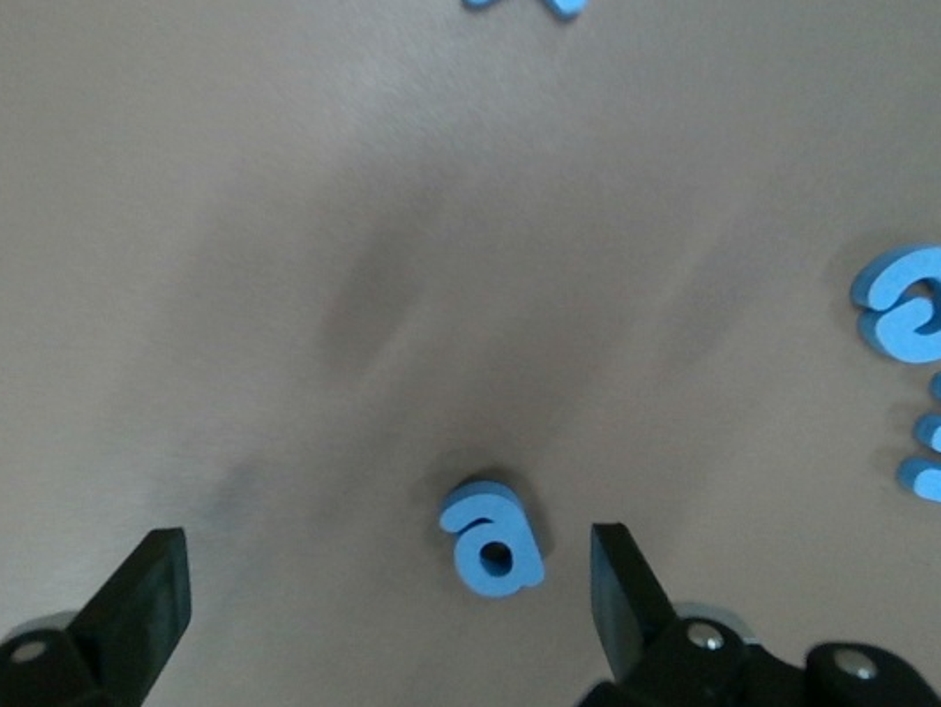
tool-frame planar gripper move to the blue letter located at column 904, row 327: right by 0.138 m, then up by 0.046 m
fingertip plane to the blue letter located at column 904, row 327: 0.024 m
